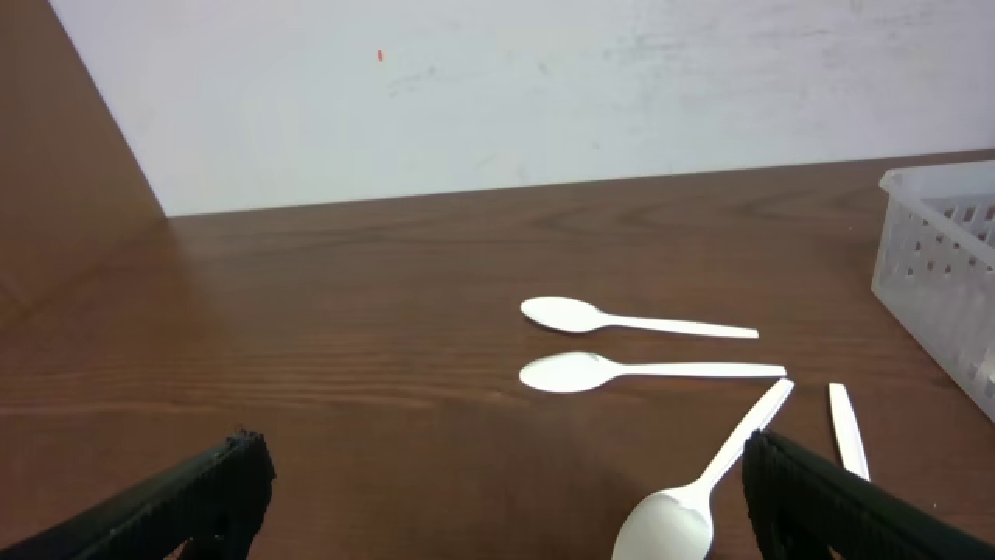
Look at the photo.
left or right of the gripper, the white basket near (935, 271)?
right
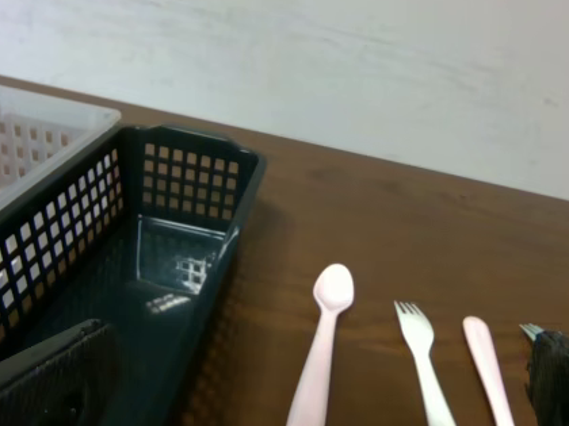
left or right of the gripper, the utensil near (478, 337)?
right
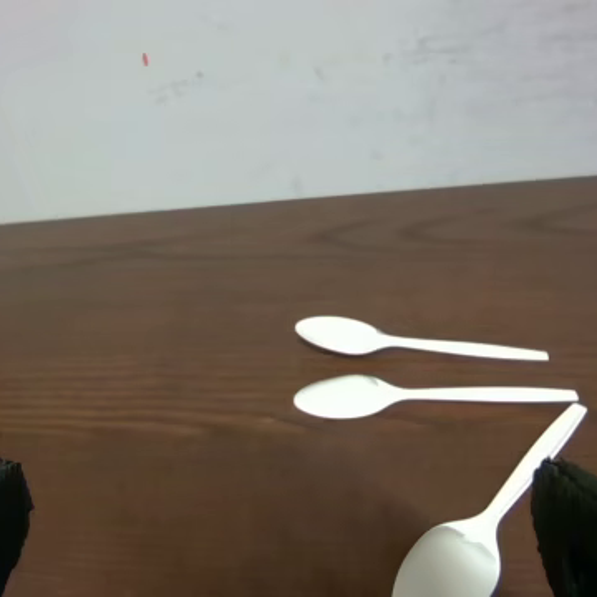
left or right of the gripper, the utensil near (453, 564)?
right
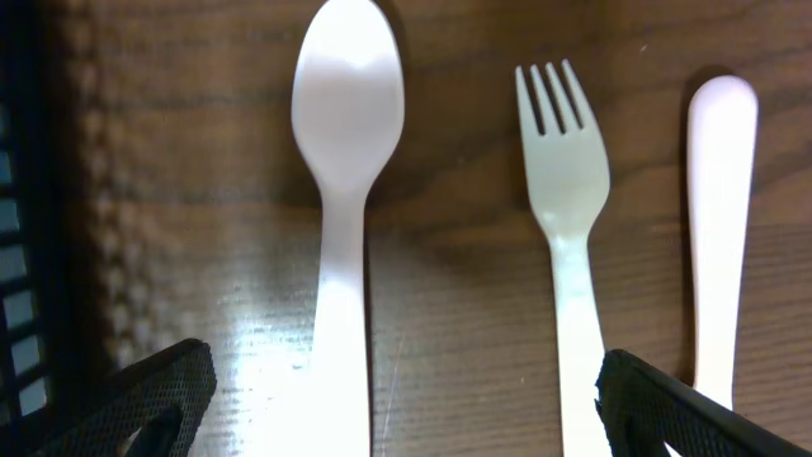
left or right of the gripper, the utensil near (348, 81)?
left
